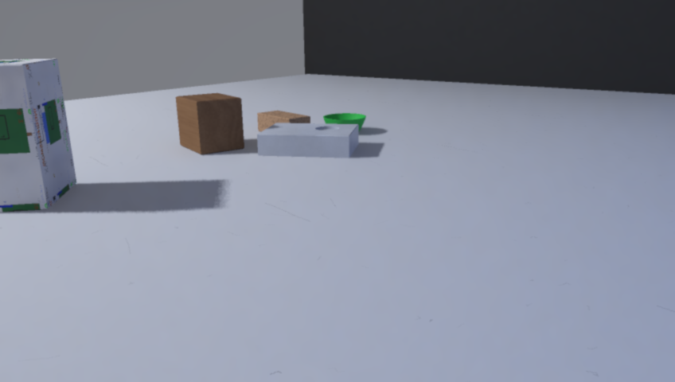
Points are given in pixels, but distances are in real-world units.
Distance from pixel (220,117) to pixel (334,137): 121 millimeters
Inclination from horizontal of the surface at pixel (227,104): 89 degrees
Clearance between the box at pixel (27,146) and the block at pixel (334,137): 169 millimeters
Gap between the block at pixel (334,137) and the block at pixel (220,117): 24 millimeters
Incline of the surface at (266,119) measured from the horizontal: 89 degrees
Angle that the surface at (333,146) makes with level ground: 90 degrees
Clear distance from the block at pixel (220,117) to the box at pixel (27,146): 129 millimeters
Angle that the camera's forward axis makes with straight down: 73 degrees
